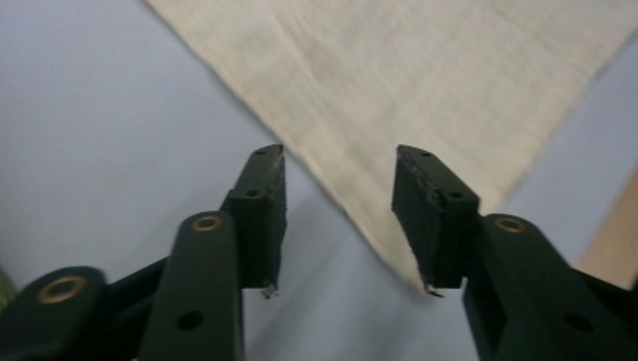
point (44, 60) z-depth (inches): 6.2
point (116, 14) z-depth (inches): 6.7
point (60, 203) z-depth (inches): 5.1
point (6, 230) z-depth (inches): 4.9
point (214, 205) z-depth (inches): 5.3
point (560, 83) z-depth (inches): 6.5
